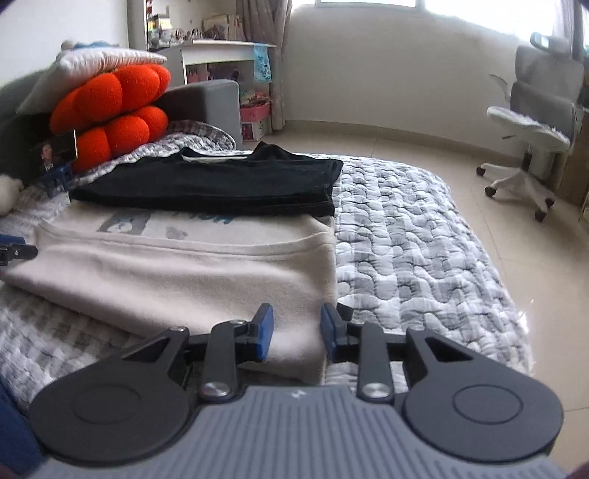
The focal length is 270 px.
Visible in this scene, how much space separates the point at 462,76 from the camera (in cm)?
142.1

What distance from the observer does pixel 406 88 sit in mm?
1643

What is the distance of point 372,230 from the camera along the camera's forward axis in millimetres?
253

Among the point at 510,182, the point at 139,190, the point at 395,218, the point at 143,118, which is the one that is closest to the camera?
the point at 395,218

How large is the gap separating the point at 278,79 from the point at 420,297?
2080 mm

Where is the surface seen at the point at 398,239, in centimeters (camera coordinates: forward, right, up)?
(24.0, 9.4, 0.5)

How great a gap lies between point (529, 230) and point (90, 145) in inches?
65.00

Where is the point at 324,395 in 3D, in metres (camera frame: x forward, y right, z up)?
(0.055, 0.006, -0.034)

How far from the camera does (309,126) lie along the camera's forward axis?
2057mm

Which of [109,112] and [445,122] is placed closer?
[109,112]

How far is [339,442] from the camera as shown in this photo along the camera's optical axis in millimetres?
41

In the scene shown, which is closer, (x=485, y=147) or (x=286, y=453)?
(x=286, y=453)

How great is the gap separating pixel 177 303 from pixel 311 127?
7.021ft

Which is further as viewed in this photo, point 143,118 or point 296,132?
point 296,132

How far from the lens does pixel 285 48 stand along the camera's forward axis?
67.78 inches

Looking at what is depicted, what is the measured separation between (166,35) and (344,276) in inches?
64.57

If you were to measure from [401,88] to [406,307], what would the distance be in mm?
2015

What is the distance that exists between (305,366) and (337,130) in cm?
213.4

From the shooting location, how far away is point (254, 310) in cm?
15.1

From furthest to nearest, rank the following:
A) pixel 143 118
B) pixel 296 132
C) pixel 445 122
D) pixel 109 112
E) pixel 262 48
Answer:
pixel 296 132 → pixel 445 122 → pixel 262 48 → pixel 143 118 → pixel 109 112

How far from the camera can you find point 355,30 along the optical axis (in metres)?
1.502

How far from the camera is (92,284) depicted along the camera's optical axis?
17.9 centimetres

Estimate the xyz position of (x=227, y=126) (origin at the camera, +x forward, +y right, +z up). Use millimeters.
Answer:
(763, -209, 357)
